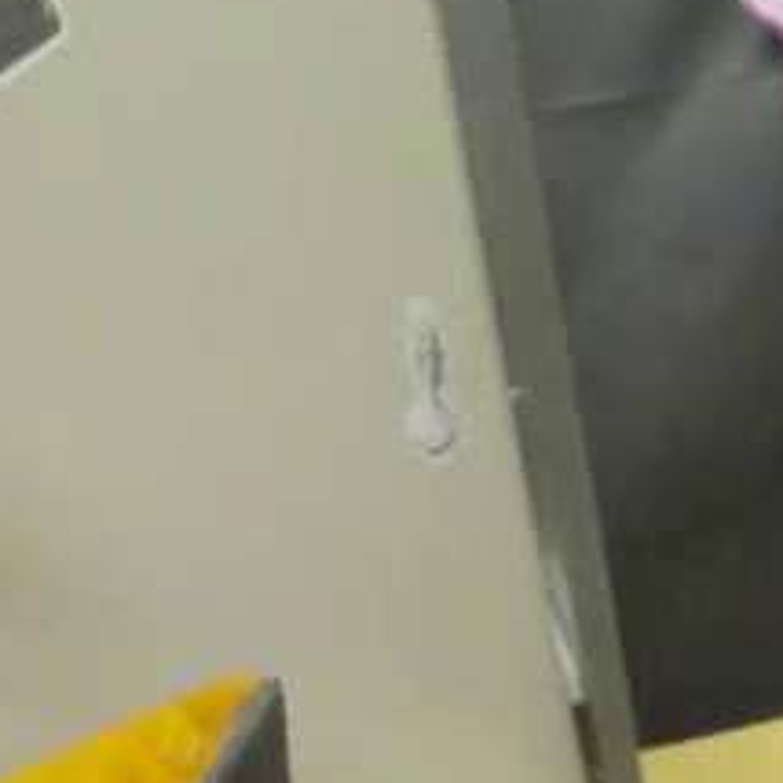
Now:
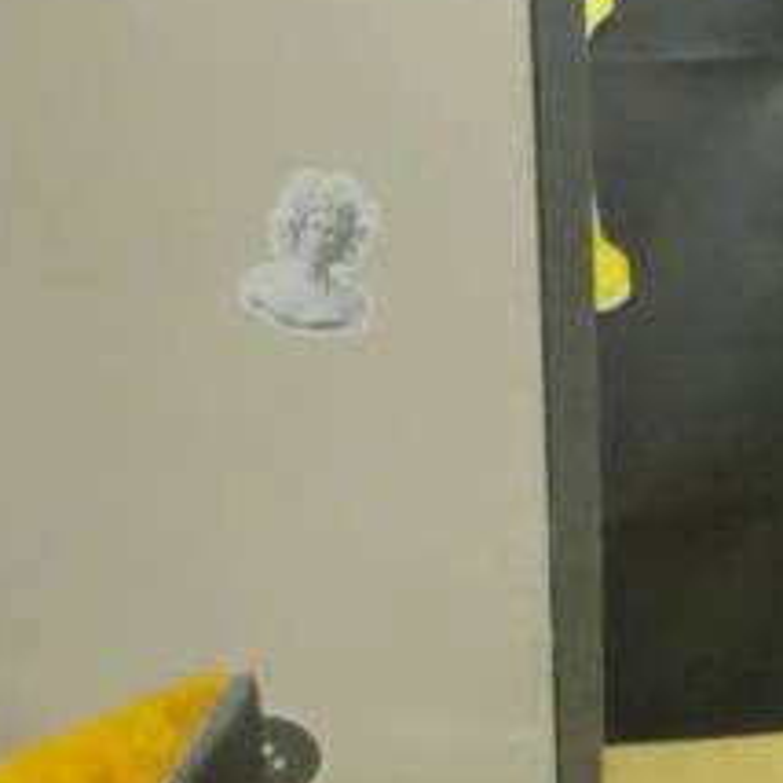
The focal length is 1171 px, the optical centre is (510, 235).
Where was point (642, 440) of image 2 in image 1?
[611, 469]
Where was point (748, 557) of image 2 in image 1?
[720, 562]
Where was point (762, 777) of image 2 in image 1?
[772, 766]
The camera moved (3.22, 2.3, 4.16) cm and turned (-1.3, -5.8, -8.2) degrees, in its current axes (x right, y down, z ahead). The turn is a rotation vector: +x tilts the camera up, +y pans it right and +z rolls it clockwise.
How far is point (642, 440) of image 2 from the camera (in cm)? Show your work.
In image 1: (611, 469)
Lens distortion: too large to triangulate
Estimated depth ≈ 82.6 cm
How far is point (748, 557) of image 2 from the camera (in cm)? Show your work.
In image 1: (720, 562)
Lens distortion: too large to triangulate
Estimated depth ≈ 83.4 cm
